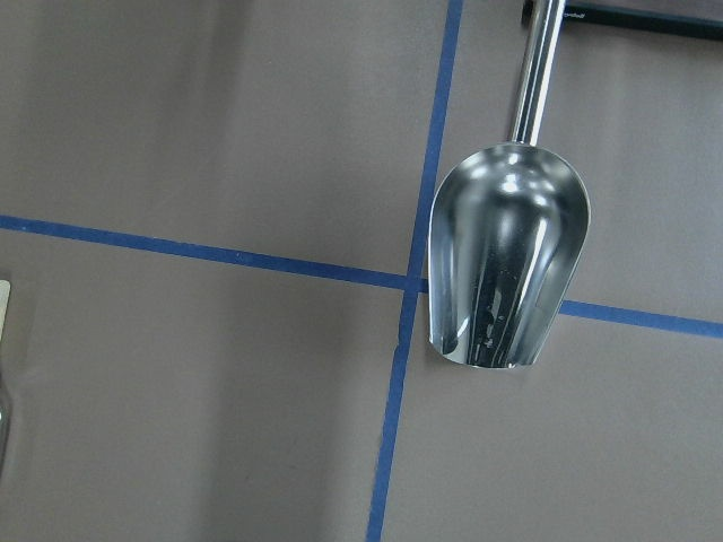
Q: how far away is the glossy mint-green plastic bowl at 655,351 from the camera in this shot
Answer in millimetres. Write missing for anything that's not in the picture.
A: missing
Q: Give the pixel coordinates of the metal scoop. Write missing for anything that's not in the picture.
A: 508,265
